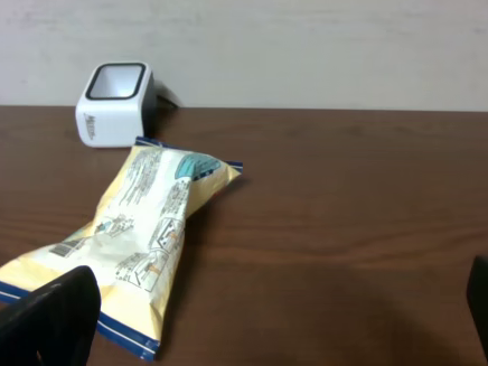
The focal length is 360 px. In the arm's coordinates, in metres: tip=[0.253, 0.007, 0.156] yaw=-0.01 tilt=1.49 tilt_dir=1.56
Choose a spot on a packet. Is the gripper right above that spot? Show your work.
Packet: at (128, 243)
Where the gripper would land: below the image
Gap right in the image ≈ -0.118 m
Gap up in the image ≈ 0.150 m
Image right, in the arm's axes = (cos(yaw), sin(yaw)) = (cos(-0.01), sin(-0.01)) = (1.000, -0.010)
Image up, in the arm's axes = (-sin(yaw), cos(yaw)) = (0.010, 1.000)
Move = gap right × image right + gap up × image up = -0.118 × (1.000, -0.010) + 0.150 × (0.010, 1.000) = (-0.116, 0.151) m
Goal = tip + move = (0.253, 0.007) + (-0.116, 0.151) = (0.137, 0.158) m
Distance to move = √((-0.116)² + 0.151²) = 0.190 m
Lined up (within 0.02 m)? 0.190 ≥ 0.02, so no
